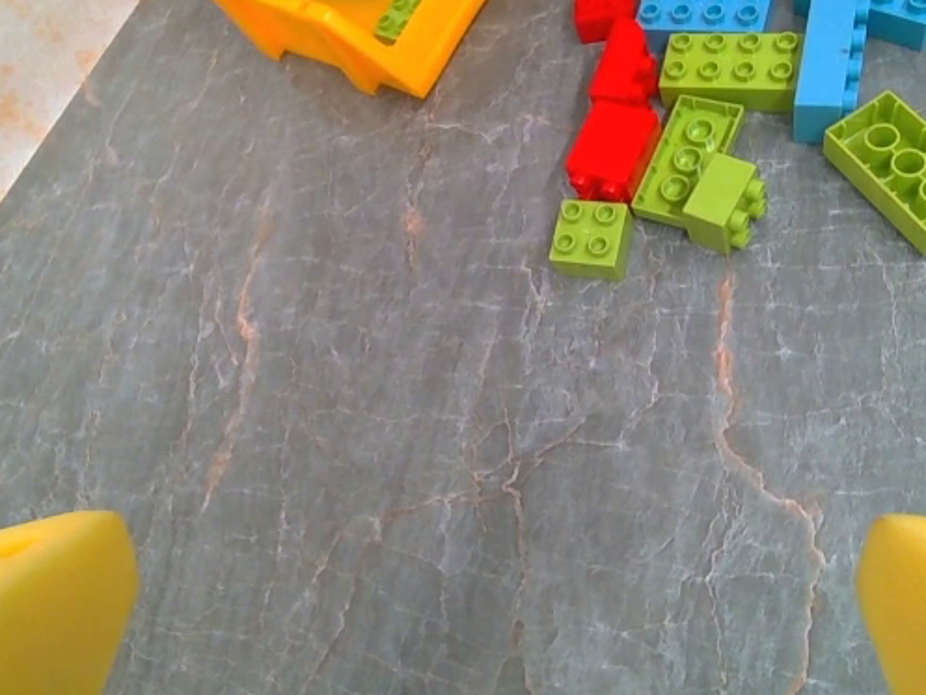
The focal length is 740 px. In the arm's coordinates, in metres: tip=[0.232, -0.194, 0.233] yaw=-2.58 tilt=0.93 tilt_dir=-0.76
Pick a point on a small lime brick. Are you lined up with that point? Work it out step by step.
Small lime brick: pixel (591, 245)
Spot straight below the gripper: (686, 593)
Error right in the picture: about -0.022 m
Error up in the picture: about 0.146 m
Picture right, in the arm's axes = (cos(yaw), sin(yaw)) = (cos(-2.58), sin(-2.58)) = (-0.846, -0.533)
Picture up, in the arm's axes = (-sin(yaw), cos(yaw)) = (0.533, -0.846)
Move = error right * picture right + error up * picture up = -0.022 * (-0.846, -0.533) + 0.146 * (0.533, -0.846) = (0.096, -0.112) m
Goal = tip + move = (0.232, -0.194) + (0.096, -0.112) = (0.328, -0.306) m
Distance to move = sqrt(0.096^2 + (-0.112)^2) = 0.148 m
Lined up (within 0.02 m)? 0.148 >= 0.02, so no
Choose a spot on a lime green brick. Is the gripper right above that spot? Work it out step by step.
Lime green brick: pixel (910, 172)
Spot straight below the gripper: (686, 593)
Error right in the picture: about 0.113 m
Error up in the picture: about 0.159 m
Picture right, in the arm's axes = (cos(yaw), sin(yaw)) = (cos(-2.58), sin(-2.58)) = (-0.846, -0.533)
Picture up, in the arm's axes = (-sin(yaw), cos(yaw)) = (0.533, -0.846)
Move = error right * picture right + error up * picture up = 0.113 * (-0.846, -0.533) + 0.159 * (0.533, -0.846) = (-0.011, -0.195) m
Goal = tip + move = (0.232, -0.194) + (-0.011, -0.195) = (0.221, -0.389) m
Distance to move = sqrt((-0.011)^2 + (-0.195)^2) = 0.195 m
Lined up (within 0.02 m)? 0.195 >= 0.02, so no
